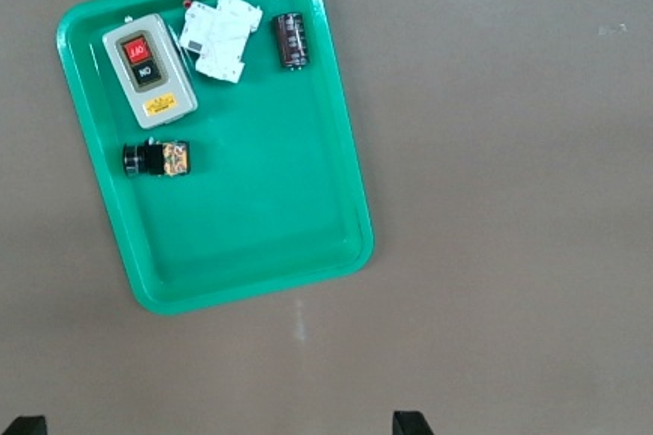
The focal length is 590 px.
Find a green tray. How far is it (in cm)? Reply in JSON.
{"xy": [267, 215], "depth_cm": 63.3}
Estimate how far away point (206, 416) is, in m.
0.691
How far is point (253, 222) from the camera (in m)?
0.635
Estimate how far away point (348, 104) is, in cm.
60.9
